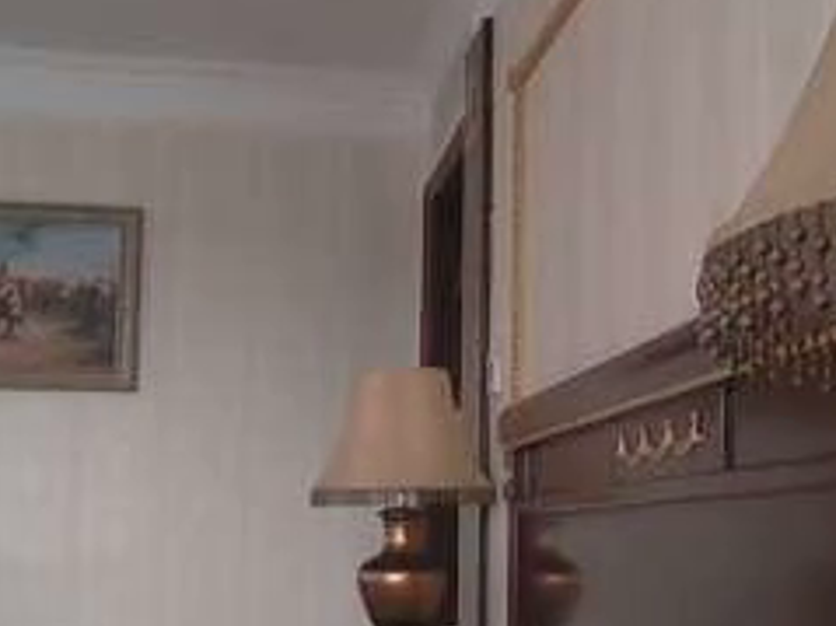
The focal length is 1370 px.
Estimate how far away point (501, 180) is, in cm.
331.8
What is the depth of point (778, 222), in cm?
54.5
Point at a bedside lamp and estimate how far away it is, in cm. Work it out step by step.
Location: (404, 452)
Edges: (357, 384), (447, 605)
Size in the image = sqrt((447 - 357)^2 + (605 - 384)^2) = 239 px
Physical size ≈ 55.9 cm
Depth = focal length * physical size / size in the image = 1370 * 55.9 / 239 = 320.4 cm
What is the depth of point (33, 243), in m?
4.438
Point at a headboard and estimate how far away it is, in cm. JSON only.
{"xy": [729, 543], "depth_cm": 163.7}
